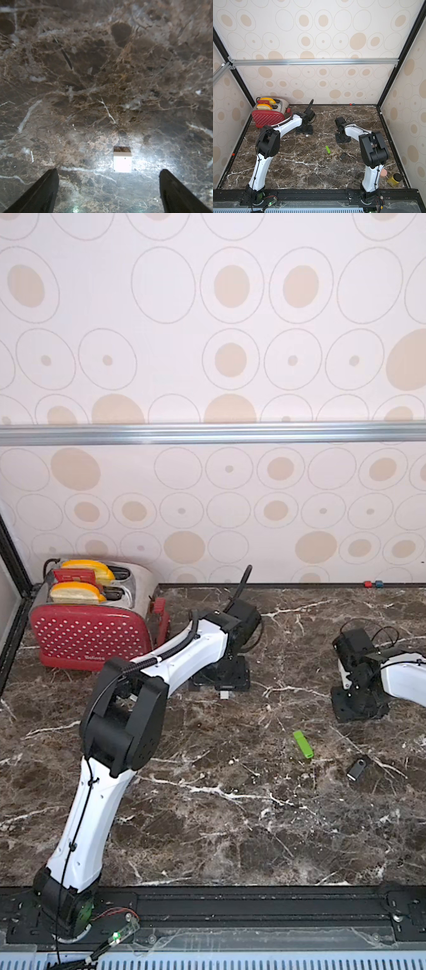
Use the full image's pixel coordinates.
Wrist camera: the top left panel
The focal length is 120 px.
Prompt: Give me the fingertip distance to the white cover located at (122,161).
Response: 2.3cm in a straight line.

